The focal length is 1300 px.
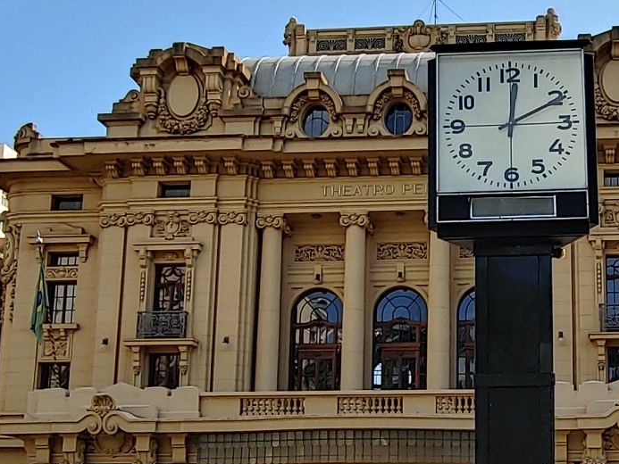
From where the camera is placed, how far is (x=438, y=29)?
161 feet

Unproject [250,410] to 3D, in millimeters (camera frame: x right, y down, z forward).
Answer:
(-1616, 4865, 35177)

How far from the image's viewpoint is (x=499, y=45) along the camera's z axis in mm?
8995

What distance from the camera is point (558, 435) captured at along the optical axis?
33.8m

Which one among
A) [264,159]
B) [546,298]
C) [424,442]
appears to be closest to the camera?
[546,298]

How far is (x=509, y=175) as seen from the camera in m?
8.64

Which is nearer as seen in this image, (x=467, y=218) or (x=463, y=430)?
(x=467, y=218)

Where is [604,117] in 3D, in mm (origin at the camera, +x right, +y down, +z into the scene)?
(8677, -3372, 39135)

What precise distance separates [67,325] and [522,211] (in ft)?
111

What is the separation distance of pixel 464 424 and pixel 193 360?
356 inches

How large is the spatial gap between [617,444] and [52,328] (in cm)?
1783

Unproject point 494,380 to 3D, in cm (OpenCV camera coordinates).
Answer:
(114, 92, 808)

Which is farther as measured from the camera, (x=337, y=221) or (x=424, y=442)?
(x=337, y=221)

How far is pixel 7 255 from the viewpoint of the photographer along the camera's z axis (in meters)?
42.3

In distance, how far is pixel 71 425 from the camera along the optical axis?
35.2m

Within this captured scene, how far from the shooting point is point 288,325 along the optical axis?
40723 millimetres

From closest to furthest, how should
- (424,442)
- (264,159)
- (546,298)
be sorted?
(546,298)
(424,442)
(264,159)

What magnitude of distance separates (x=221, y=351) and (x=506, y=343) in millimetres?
31169

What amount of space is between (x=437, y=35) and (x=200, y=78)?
1136cm

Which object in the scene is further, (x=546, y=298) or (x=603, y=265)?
(x=603, y=265)

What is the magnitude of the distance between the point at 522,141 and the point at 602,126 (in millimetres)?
31185

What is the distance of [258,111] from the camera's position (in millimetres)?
40748

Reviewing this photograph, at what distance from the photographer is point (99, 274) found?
40.7 metres
